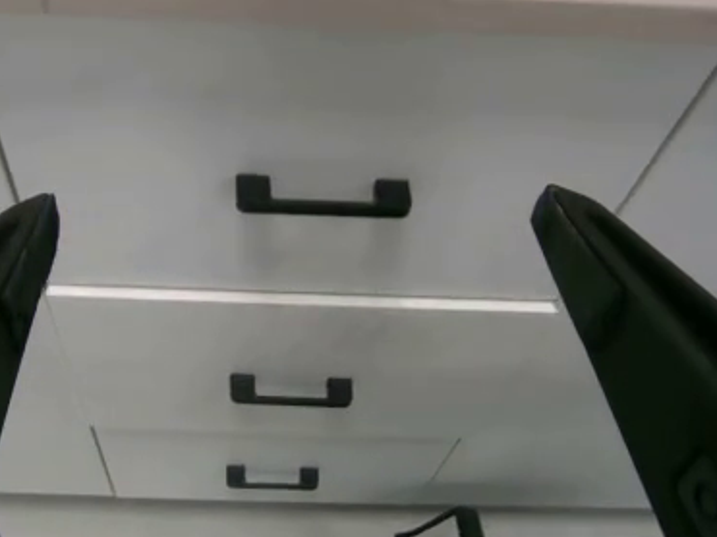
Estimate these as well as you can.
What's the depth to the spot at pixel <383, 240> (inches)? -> From where the picture was taken, the spot at pixel <383, 240> is about 16.3 in away.
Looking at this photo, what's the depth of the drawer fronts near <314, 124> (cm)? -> The camera sees the drawer fronts near <314, 124> at a depth of 33.4 cm.
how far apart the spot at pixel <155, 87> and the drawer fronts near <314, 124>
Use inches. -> The Euclidean distance from the spot at pixel <155, 87> to the drawer fronts near <314, 124> measures 3.3 in.
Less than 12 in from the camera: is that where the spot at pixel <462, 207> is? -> no
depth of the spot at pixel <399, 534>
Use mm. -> Measured from the camera, the spot at pixel <399, 534> is 838 mm away.
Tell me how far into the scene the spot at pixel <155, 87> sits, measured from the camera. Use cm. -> The camera sees the spot at pixel <155, 87> at a depth of 30.3 cm.
